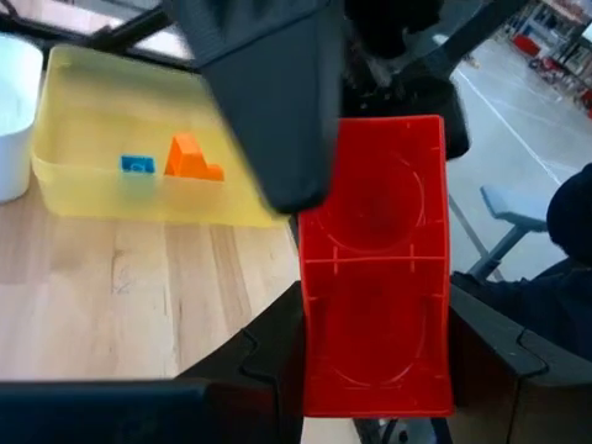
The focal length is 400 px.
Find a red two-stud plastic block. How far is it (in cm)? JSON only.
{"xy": [375, 232], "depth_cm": 8.5}
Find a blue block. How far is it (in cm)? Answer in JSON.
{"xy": [146, 162], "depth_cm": 40.7}
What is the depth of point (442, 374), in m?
0.085
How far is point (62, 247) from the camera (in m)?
0.335
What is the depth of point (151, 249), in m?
0.372
